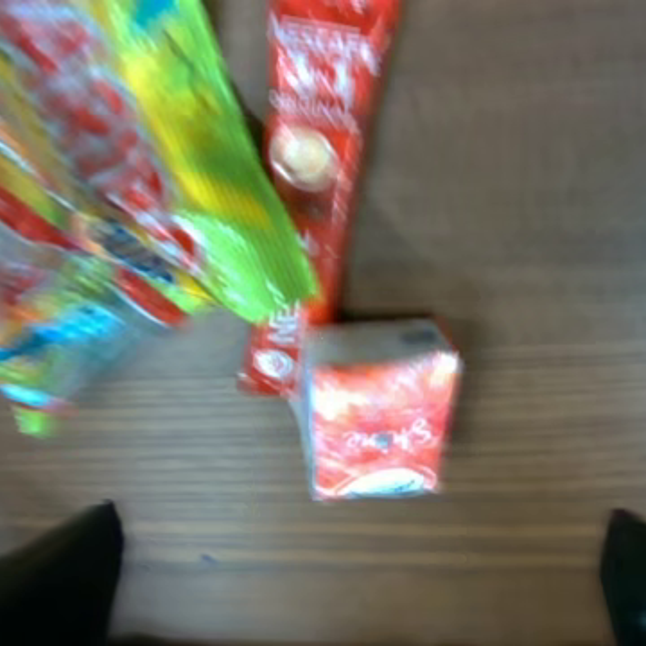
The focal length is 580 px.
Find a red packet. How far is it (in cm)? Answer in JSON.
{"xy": [384, 366], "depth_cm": 19.4}
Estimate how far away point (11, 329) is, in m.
0.198
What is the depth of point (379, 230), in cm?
20.2
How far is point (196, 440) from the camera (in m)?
0.269
